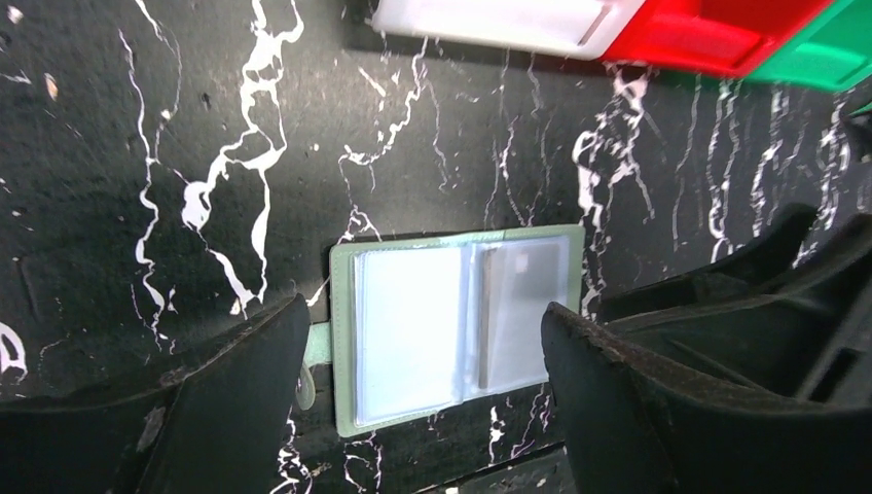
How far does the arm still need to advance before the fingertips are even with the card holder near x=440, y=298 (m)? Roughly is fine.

Approx. 0.05 m

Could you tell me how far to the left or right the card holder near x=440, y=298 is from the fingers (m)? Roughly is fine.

Right: 0.01 m

